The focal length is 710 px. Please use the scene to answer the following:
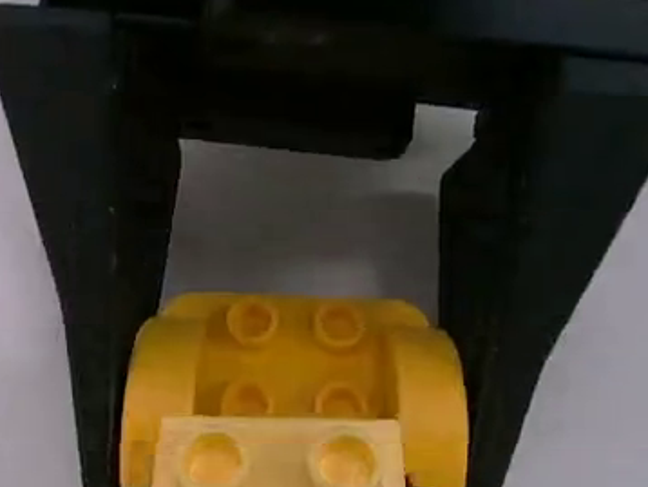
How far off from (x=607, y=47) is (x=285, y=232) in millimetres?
87

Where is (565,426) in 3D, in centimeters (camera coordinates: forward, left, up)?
(14.7, -4.9, -3.8)

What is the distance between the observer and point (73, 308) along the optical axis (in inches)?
4.24

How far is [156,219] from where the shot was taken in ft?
0.43

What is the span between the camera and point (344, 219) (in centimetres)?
17.2

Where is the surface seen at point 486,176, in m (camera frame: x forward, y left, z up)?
(0.126, -0.028, 0.011)

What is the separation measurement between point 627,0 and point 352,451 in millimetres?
73

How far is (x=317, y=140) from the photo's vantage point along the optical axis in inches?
5.85

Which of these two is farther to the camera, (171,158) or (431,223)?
(431,223)

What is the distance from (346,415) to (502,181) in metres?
0.05

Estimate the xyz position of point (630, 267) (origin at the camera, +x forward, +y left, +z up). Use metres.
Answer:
(0.170, -0.072, -0.006)

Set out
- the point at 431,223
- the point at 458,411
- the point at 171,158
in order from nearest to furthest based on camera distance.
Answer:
the point at 458,411 → the point at 171,158 → the point at 431,223

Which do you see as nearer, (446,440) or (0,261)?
(446,440)

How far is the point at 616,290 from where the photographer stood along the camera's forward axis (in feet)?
0.55

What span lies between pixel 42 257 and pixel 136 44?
0.238 feet

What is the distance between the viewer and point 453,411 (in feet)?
0.36

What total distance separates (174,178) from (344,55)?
0.171 ft

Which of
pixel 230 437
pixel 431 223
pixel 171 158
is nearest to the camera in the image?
pixel 230 437

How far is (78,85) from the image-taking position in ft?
0.32

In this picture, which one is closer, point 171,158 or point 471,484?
point 471,484

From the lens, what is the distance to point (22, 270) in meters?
0.16

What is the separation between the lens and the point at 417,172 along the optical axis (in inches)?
7.14
